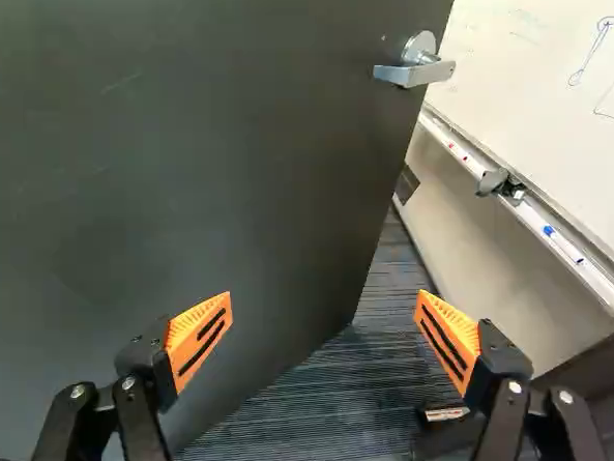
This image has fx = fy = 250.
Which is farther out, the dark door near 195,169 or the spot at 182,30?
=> dark door near 195,169
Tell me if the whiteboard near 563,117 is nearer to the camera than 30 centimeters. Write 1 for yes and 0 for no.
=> 0
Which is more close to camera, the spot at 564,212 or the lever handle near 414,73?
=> lever handle near 414,73
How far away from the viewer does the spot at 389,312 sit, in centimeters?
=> 117.1
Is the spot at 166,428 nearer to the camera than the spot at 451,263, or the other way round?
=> spot at 166,428
